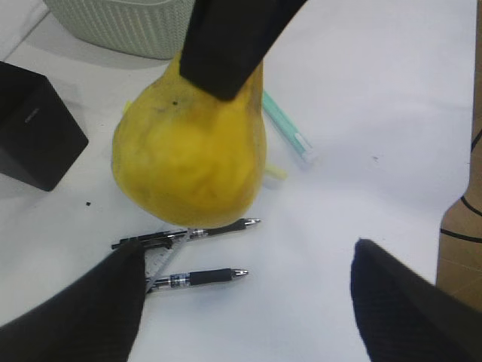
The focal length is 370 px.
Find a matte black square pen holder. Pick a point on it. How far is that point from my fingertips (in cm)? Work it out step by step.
Where the fingertips would meet: at (248, 266), depth ≈ 12.0 cm
Matte black square pen holder: at (34, 124), depth ≈ 34.4 cm
Forward = object depth − fingertip depth = 34.4 − 12.0 = 22.4 cm
Right of the fingertips ≈ -19.3 cm
Down from the fingertips ≈ -7.2 cm
Distance = √(forward² + right² + down²) = √(22.4² + (-19.3)² + (-7.2)²) = 30.4 cm
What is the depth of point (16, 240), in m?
0.370
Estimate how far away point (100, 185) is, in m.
0.398
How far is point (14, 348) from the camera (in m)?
0.065
